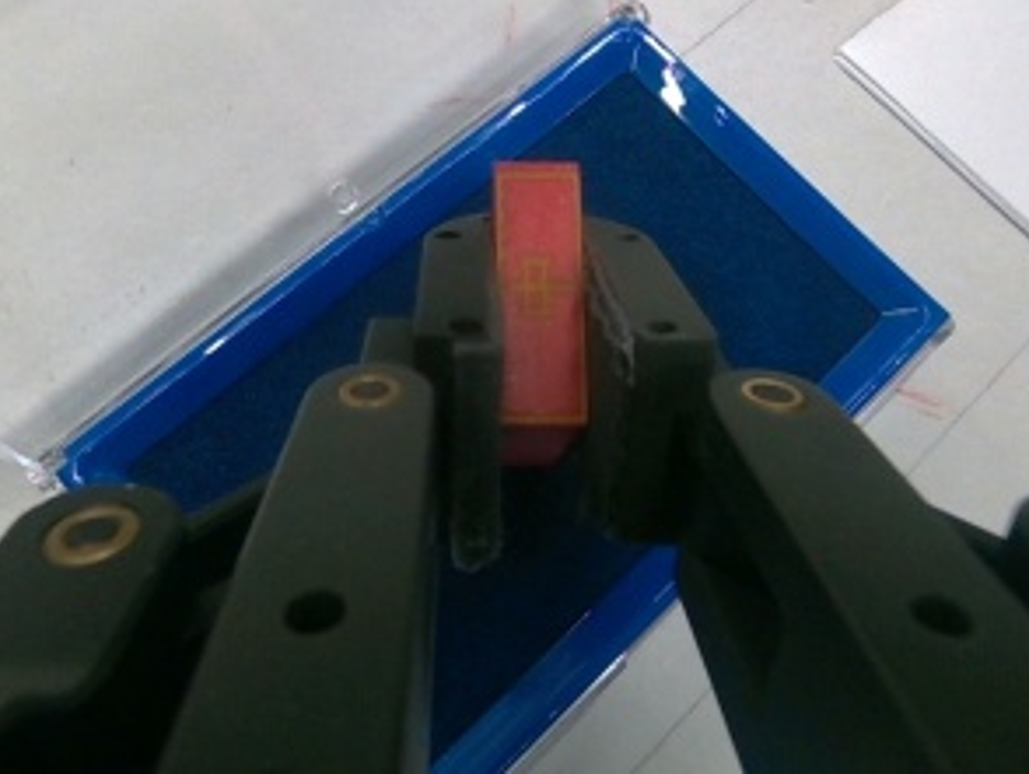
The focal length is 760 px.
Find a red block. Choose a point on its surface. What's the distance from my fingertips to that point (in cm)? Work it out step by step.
Where the fingertips would meet: pixel (509, 320), depth ≈ 10.8 cm
Red block: pixel (540, 215), depth ≈ 10.6 cm
Ahead = object depth − fingertip depth = 10.6 − 10.8 = -0.2 cm
Right of the fingertips ≈ 0.4 cm
Down from the fingertips ≈ -1.5 cm
Total distance = √(ahead² + right² + down²) = √((-0.2)² + 0.4² + (-1.5)²) = 1.6 cm
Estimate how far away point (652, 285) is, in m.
0.095
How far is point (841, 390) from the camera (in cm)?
13.0
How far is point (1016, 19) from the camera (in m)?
0.168
